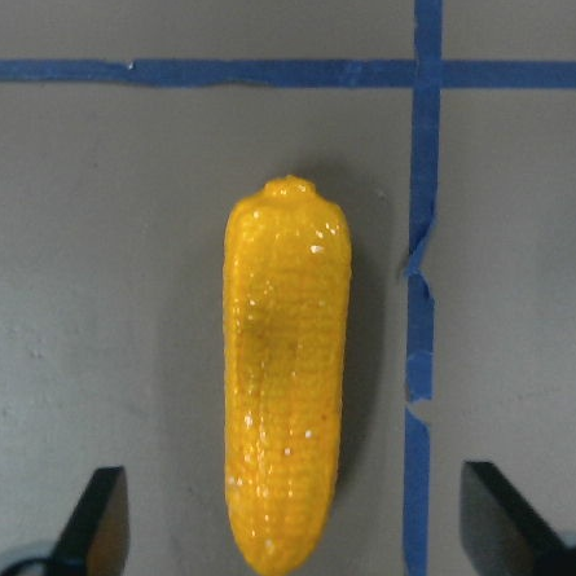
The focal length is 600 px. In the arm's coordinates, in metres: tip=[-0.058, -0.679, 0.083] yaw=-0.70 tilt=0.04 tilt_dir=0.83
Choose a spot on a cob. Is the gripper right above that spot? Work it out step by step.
Cob: at (286, 395)
Spot straight below the gripper: (285, 450)
Gap right in the image ≈ 0.001 m
Gap up in the image ≈ 0.018 m
Image right, in the arm's axes = (cos(yaw), sin(yaw)) = (cos(-0.70), sin(-0.70)) = (0.765, -0.644)
Image up, in the arm's axes = (-sin(yaw), cos(yaw)) = (0.644, 0.765)
Move = gap right × image right + gap up × image up = 0.001 × (0.765, -0.644) + 0.018 × (0.644, 0.765) = (0.012, 0.013) m
New position = tip + move = (-0.058, -0.679) + (0.012, 0.013) = (-0.046, -0.666) m
Distance to move = √(0.012² + 0.013²) = 0.018 m
Lined up (within 0.02 m)? 0.018 < 0.02, so yes
